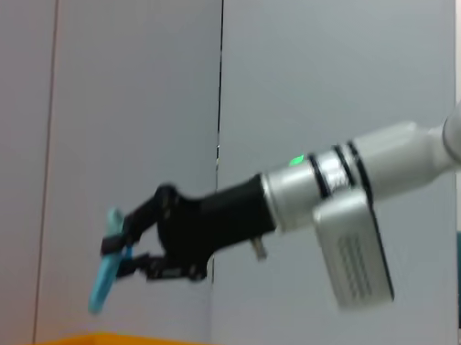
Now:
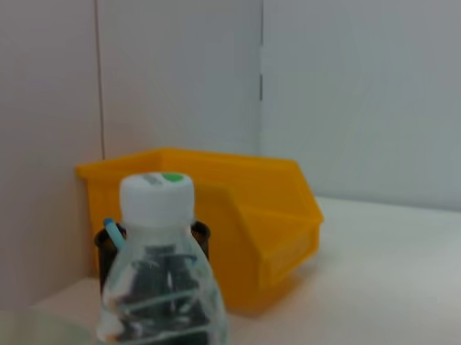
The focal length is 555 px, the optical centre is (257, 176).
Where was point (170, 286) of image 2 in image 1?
out of view
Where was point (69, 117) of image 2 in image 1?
[1, 299]
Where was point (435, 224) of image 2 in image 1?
out of view
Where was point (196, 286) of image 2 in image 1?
out of view
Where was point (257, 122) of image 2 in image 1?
[207, 306]
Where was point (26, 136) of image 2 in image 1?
out of view
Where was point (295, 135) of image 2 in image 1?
[244, 320]
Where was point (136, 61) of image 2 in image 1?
[80, 246]
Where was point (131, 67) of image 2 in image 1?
[74, 252]
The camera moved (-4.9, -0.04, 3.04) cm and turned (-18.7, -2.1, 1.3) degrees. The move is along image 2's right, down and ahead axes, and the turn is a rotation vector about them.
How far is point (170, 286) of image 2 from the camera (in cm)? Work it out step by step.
Same point in image 1: out of view, so can't triangulate
Estimated depth ≈ 23.6 cm
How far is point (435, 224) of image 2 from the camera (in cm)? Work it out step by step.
Same point in image 1: out of view, so can't triangulate
Estimated depth ≈ 77.4 cm
